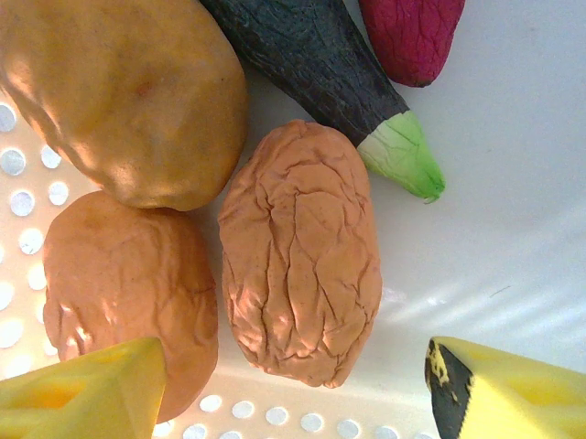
To aim at the eggplant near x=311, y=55, where should the TCP go, across and up or down in cm? No need to be exact. Format: JSON Positive means left and down. -> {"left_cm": 0, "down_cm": -7}
How far does the hand have to reach forward to get level with the eggplant in cm? No need to be exact. Format: JSON -> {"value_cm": 4}
